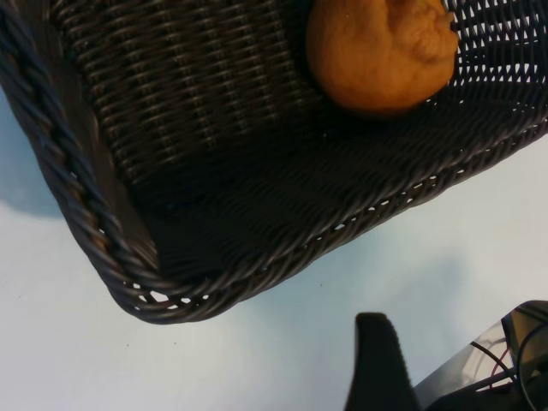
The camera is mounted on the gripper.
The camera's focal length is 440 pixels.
1. Am I right that the spot at pixel [501, 28] is closer to the camera than the basket seen at [104, 232], or not? Write 1 for yes and 0 for no.
0
2. How far does the camera sit from the spot at pixel [74, 390]?
Approximately 0.198 m.
3. Camera distance of the spot at pixel [479, 64]?
Approximately 0.235 m.
4. From where this photo was taken, how far away is the spot at pixel [56, 343]?
Approximately 0.193 m.
5. Identify the one closer to the camera: the spot at pixel [83, 257] or the spot at pixel [65, 128].
The spot at pixel [65, 128].
